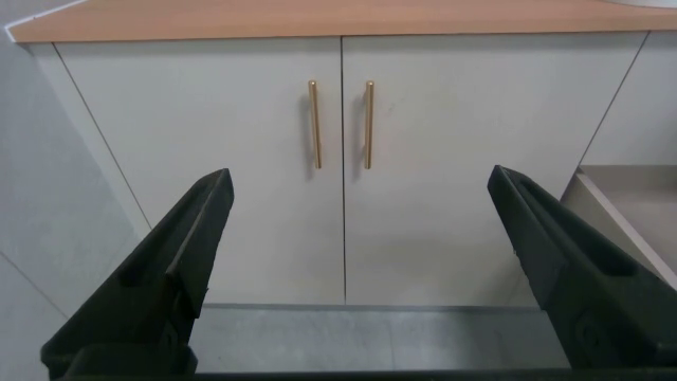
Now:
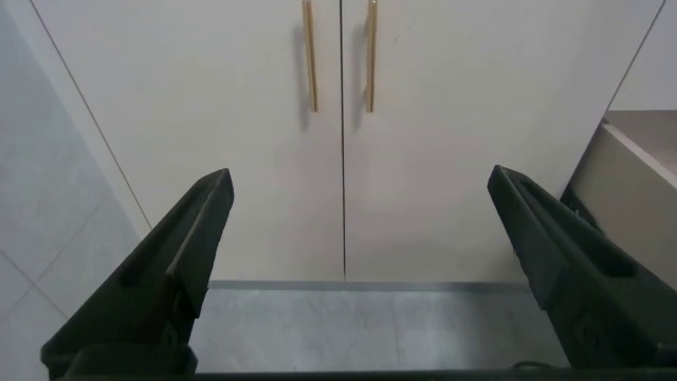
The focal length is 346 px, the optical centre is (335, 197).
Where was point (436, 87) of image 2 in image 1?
[426, 145]
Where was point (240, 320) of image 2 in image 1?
[248, 338]
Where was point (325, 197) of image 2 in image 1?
[327, 234]
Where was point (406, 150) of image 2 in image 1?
[400, 196]
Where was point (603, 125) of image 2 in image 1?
[577, 174]
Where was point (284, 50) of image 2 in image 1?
[290, 115]
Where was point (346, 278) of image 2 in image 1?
[346, 301]
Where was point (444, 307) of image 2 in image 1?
[437, 326]
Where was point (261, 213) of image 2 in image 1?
[269, 247]
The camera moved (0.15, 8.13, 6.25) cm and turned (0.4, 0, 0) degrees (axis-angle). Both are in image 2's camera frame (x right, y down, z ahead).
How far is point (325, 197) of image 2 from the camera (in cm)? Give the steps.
In image 1: (327, 234)
Lens distortion: small
With the camera's turn undone = (327, 234) rotated by (-0.4, 0, 0) degrees = (327, 236)
Shift in y = 236 - 197 = 39 px
Pixels from centre = 236 - 197 = 39 px
Depth = (focal length * move down - pixels from centre * move ahead) / shift = (346 * 8.13 - 39 * 6.25) / 39 = (2812.98 - 243.75) / 39 = 2569.23 / 39 = 65.9 cm
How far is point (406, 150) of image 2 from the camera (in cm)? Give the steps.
In image 1: (400, 196)
Lens distortion: small
With the camera's turn undone = (400, 196) rotated by (-0.4, 0, 0) degrees = (400, 198)
Shift in y = 198 - 150 = 48 px
Pixels from centre = 198 - 197 = 1 px
Depth = (focal length * move down - pixels from centre * move ahead) / shift = (346 * 8.13 - 1 * 6.25) / 48 = (2812.98 - 6.25) / 48 = 2806.73 / 48 = 58.5 cm
